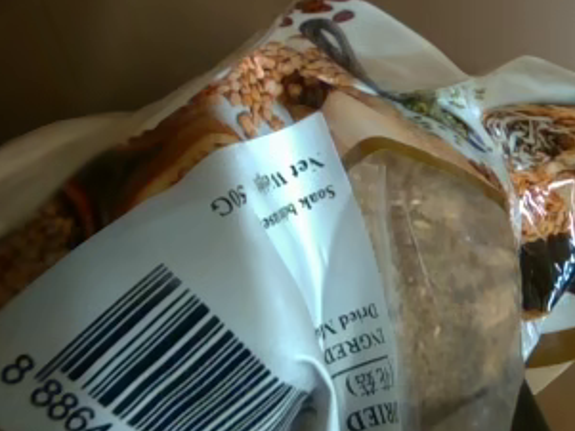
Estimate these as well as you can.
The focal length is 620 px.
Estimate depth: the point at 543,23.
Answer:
10.2 centimetres.
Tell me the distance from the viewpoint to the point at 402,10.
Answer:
10.5 centimetres.
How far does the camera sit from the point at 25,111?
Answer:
12.0 centimetres.
